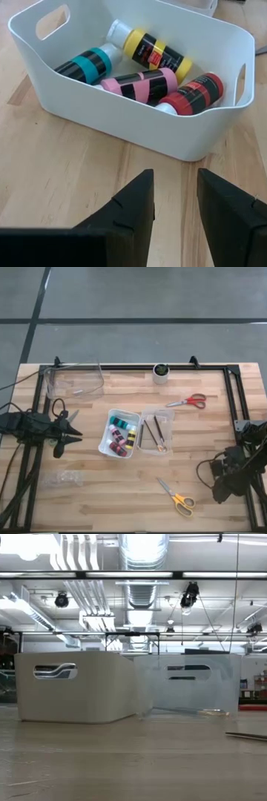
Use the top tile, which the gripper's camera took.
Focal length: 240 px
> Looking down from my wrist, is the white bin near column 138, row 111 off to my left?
yep
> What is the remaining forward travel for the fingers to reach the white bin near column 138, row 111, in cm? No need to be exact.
9 cm in the pointing direction.
